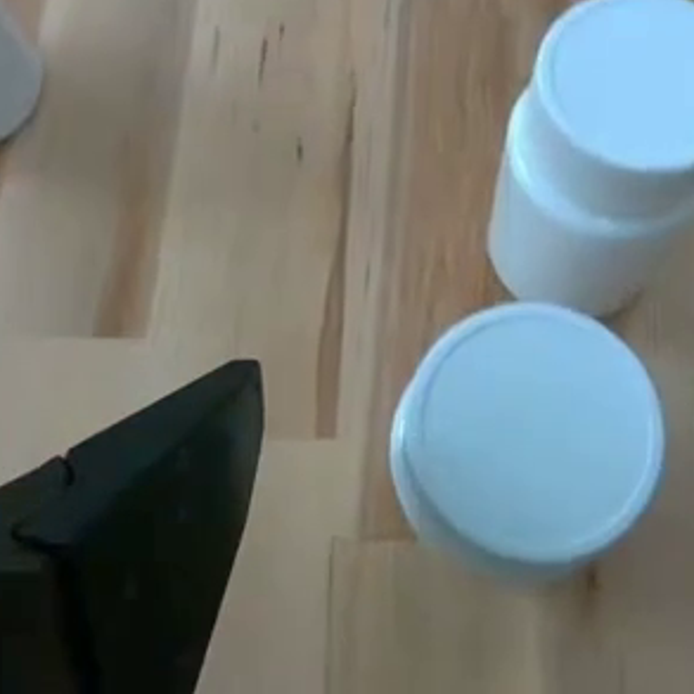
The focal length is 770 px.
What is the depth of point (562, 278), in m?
0.160
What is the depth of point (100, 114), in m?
0.204
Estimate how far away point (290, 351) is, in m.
0.179
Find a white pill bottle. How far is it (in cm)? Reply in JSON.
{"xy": [527, 432], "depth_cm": 10.3}
